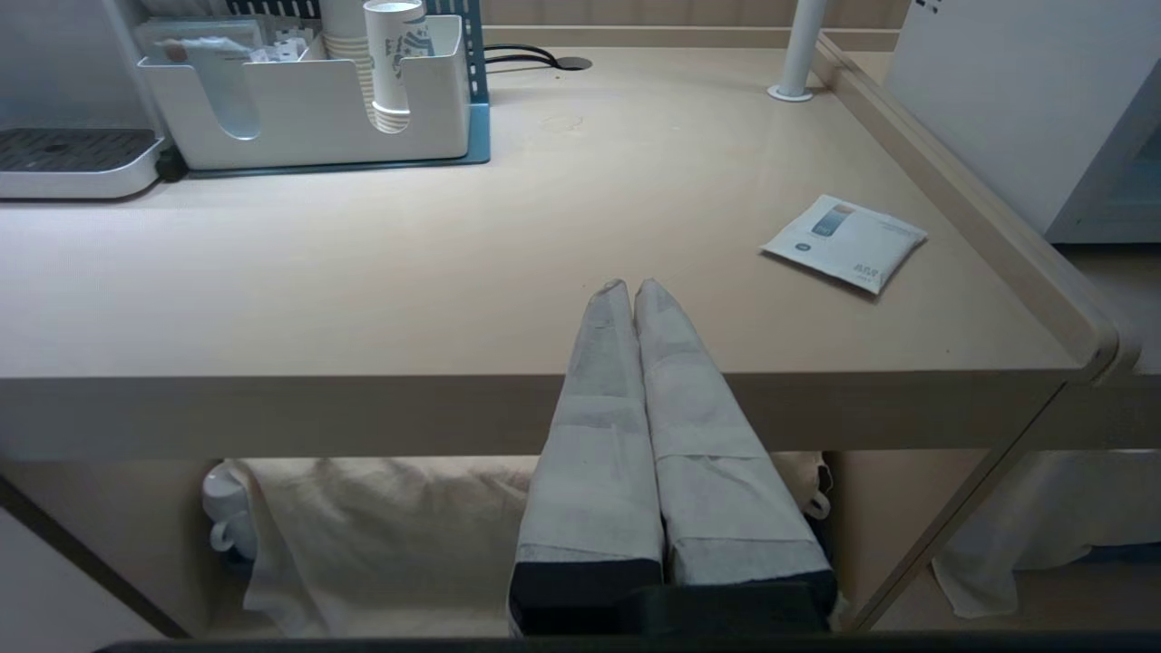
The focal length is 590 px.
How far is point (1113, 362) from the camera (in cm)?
38.8
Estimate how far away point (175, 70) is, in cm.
51.5
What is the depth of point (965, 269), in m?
0.474
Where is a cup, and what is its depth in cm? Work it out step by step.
Pixel: (413, 46)
Endpoints: (371, 58), (434, 50)
Size in pixels = √((434 − 371)² + (58 − 50)²) = 64 px
Physical size ≈ 5.7 cm
Depth = focal length × physical size / size in pixels = 590 × 5.7 / 64 = 52.5 cm
